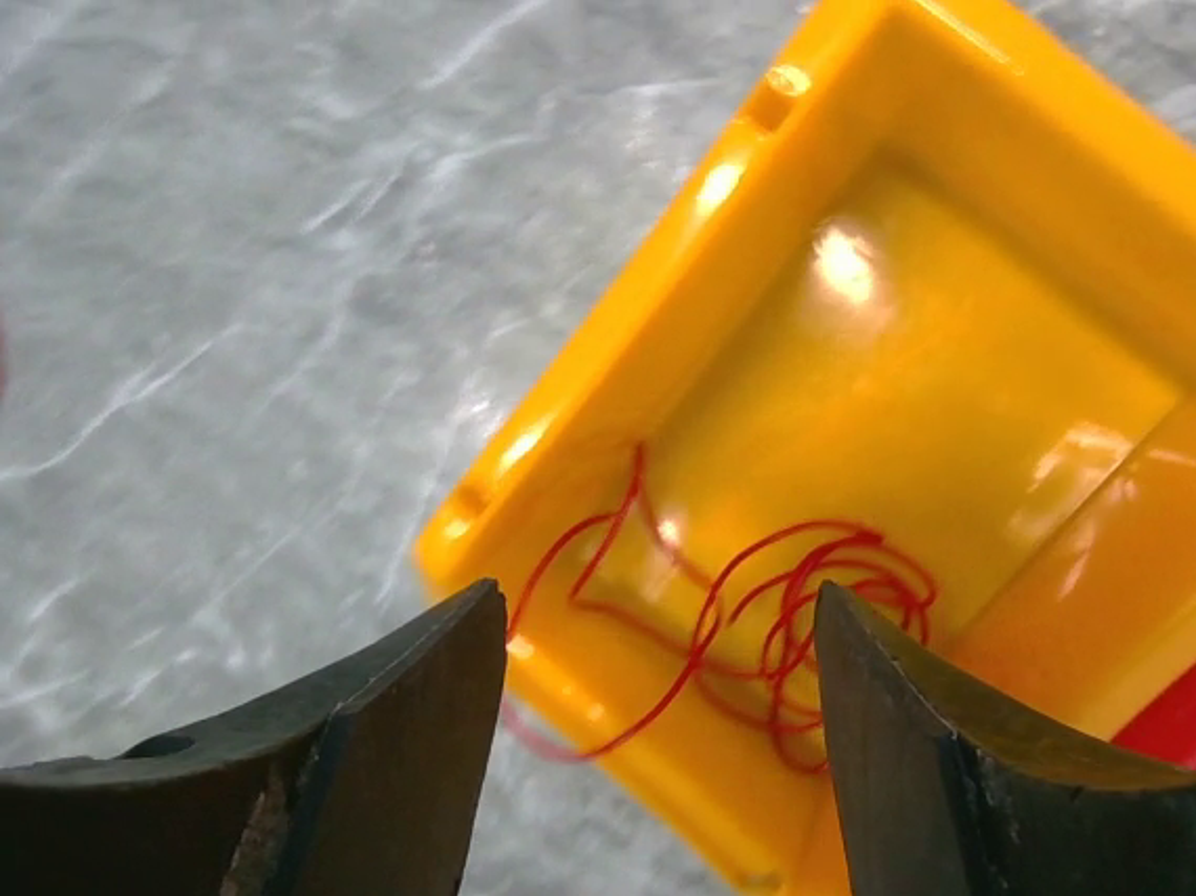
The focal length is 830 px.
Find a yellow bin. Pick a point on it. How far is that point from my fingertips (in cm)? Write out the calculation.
Where the fingertips would meet: at (657, 600), depth ≈ 14.9 cm
Yellow bin: at (957, 349), depth ≈ 20.9 cm
Ahead = object depth - fingertip depth = 20.9 - 14.9 = 6.0 cm
Right of the fingertips ≈ 7.4 cm
Down from the fingertips ≈ -5.6 cm
Distance = √(ahead² + right² + down²) = √(6.0² + 7.4² + (-5.6)²) = 11.1 cm
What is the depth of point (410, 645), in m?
0.110
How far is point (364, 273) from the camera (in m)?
0.241
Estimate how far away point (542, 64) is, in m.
0.222
